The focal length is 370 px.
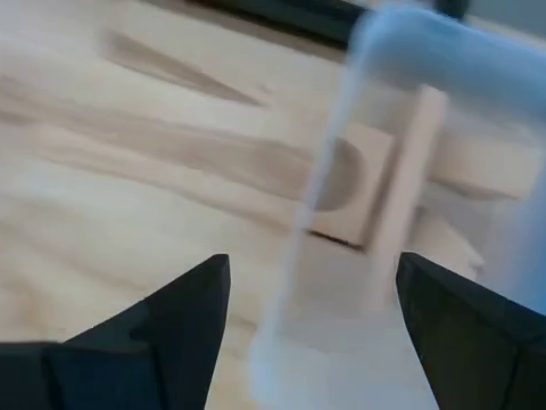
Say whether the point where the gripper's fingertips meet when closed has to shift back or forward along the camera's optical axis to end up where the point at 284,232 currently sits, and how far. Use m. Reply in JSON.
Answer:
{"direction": "forward", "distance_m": 0.119}

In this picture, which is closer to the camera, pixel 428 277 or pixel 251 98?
pixel 428 277

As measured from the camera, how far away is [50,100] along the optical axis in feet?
0.761

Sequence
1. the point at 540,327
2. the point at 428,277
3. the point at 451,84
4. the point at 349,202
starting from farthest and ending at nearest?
the point at 451,84 > the point at 349,202 > the point at 428,277 > the point at 540,327

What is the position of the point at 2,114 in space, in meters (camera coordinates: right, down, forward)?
(-0.168, -0.056, 0.232)

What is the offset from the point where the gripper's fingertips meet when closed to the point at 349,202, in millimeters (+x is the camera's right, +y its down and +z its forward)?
(28, -21, 88)

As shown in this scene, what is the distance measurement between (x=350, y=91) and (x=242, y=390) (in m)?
0.195

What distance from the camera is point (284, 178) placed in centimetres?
22.8

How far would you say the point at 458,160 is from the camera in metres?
0.209

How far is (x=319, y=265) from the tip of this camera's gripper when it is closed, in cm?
12.0

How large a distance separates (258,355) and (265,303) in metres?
0.033

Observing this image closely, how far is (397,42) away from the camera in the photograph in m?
0.189

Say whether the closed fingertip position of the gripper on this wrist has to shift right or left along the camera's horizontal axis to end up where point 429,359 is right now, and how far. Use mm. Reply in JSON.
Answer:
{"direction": "right", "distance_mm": 25}

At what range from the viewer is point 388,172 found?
0.197 meters

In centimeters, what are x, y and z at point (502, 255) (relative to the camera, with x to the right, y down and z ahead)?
(14.1, 3.1, 22.4)

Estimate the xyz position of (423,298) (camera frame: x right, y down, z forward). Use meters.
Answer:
(0.037, 0.023, 0.089)

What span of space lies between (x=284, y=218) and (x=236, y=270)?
44 mm

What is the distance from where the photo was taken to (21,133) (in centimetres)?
23.2

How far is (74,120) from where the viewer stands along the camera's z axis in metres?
0.231

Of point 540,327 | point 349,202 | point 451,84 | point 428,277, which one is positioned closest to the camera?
point 540,327

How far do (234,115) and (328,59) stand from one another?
6.7 centimetres

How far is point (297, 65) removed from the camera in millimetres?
229

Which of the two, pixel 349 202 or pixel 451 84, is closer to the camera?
pixel 349 202

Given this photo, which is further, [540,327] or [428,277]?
[428,277]

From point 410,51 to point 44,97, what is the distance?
21.9 cm

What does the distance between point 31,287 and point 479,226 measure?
28.0cm

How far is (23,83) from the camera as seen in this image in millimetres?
232
